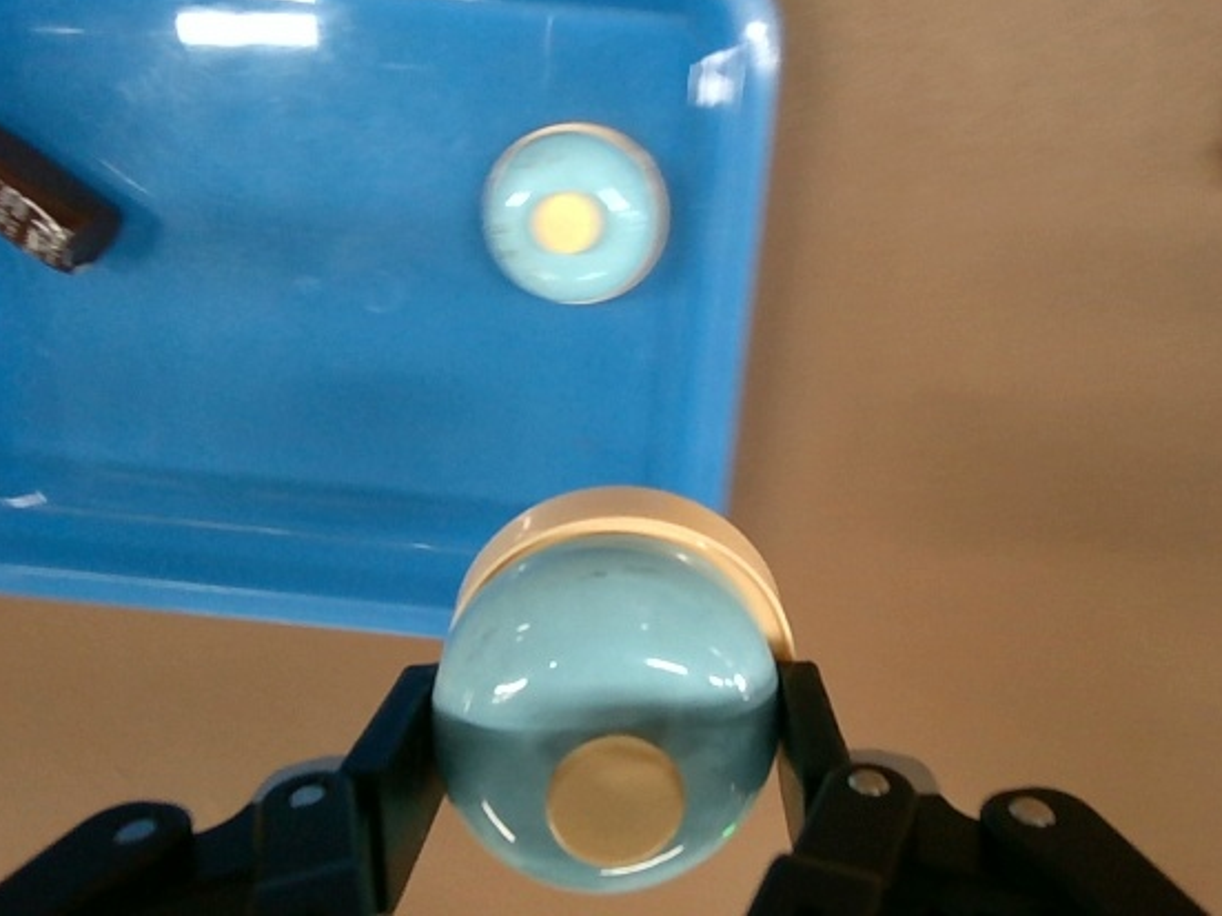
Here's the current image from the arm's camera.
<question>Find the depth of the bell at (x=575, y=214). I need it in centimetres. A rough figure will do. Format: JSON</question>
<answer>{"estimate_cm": 27}</answer>
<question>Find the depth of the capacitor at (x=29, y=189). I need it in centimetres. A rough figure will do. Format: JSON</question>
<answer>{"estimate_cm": 29}</answer>
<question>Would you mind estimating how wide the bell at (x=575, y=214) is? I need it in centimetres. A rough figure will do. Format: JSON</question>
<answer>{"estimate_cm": 6}</answer>
